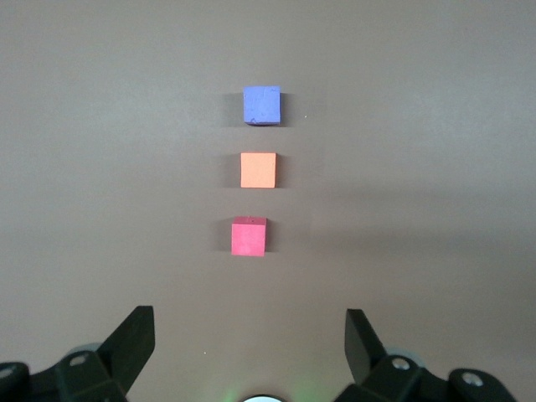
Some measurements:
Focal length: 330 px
To get to the spot where the purple cube near (261, 105) is, the orange block near (258, 170) should go, by the camera's axes, 6 mm right, 107 mm up and 17 mm back.
As the camera sees it, getting the purple cube near (261, 105) to the red-pink cube near (249, 237) takes a move of 24 mm left, 226 mm down and 42 mm forward.
